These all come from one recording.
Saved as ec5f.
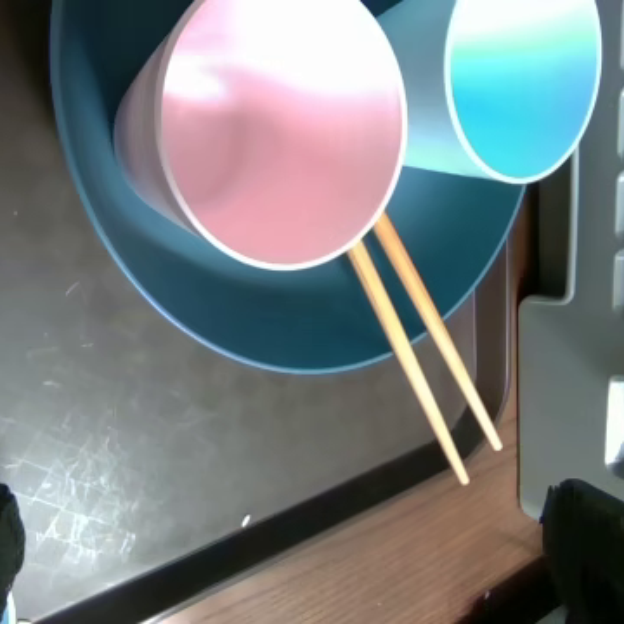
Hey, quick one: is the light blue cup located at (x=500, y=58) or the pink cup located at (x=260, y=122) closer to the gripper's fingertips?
the pink cup

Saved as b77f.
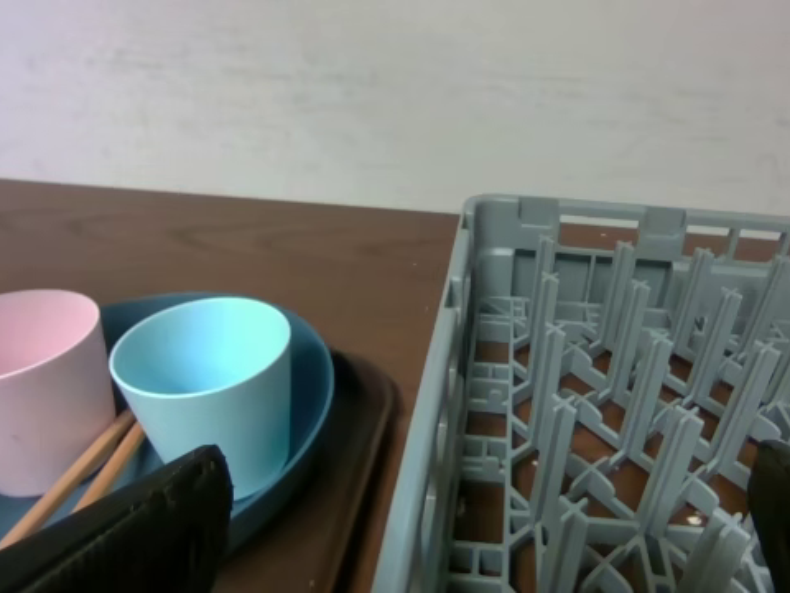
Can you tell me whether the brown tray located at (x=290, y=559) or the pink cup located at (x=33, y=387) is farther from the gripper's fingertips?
the pink cup

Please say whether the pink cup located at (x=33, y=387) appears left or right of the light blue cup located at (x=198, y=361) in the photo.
left

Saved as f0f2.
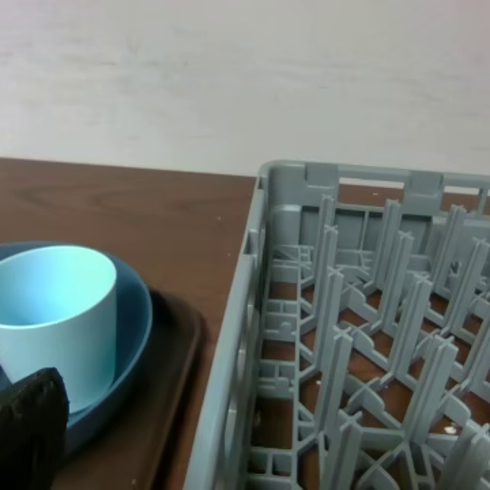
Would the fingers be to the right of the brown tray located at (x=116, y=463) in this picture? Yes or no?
yes

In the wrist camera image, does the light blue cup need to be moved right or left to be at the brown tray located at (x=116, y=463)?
right

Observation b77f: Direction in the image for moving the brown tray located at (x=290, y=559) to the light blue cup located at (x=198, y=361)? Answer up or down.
up

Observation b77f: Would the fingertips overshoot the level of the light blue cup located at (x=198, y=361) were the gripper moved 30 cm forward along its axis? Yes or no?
yes

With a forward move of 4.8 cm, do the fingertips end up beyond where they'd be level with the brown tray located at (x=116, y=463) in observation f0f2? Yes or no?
no

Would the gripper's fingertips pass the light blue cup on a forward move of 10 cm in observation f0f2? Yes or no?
no

